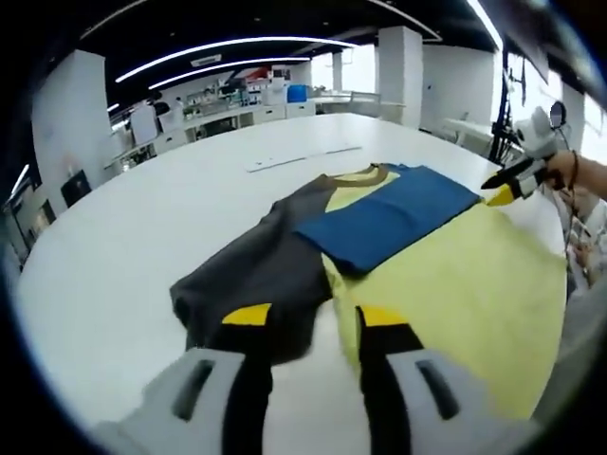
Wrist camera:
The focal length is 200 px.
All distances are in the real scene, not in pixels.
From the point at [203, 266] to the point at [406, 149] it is 21.7in.
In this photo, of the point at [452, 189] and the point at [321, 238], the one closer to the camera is the point at [321, 238].
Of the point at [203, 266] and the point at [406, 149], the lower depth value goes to the point at [203, 266].
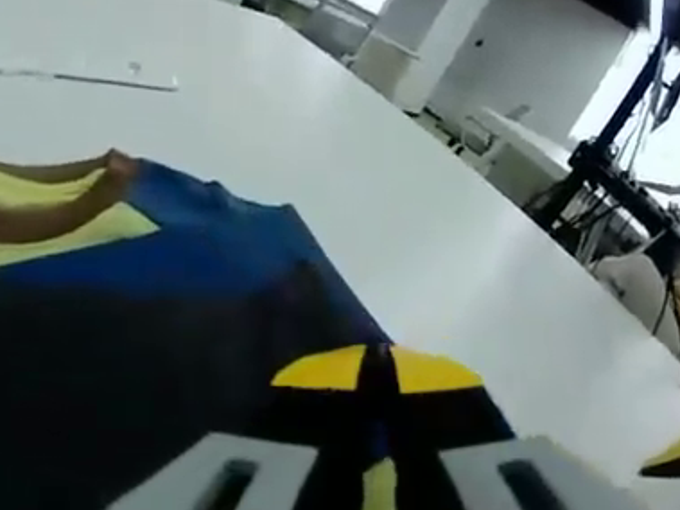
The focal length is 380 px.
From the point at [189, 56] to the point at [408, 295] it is 14.1in.
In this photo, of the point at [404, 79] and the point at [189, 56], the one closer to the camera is the point at [189, 56].
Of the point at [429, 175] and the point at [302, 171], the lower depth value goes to the point at [302, 171].
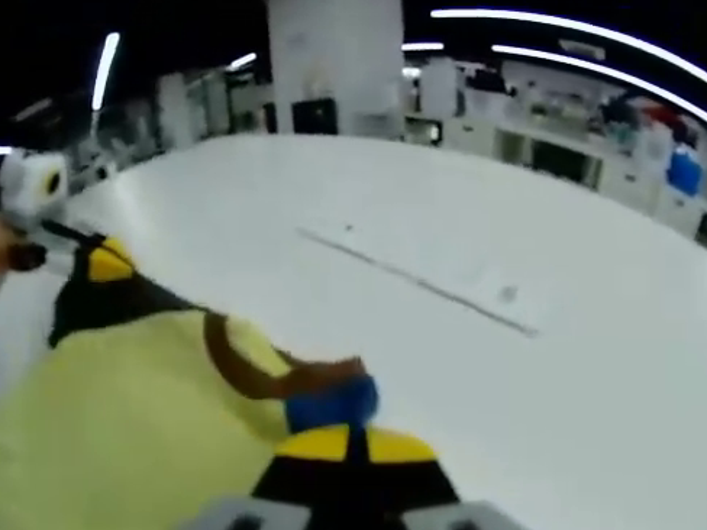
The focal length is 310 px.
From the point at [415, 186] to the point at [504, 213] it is 6.7in.
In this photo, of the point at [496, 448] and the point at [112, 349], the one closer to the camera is the point at [496, 448].
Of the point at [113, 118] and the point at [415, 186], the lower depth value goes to the point at [415, 186].
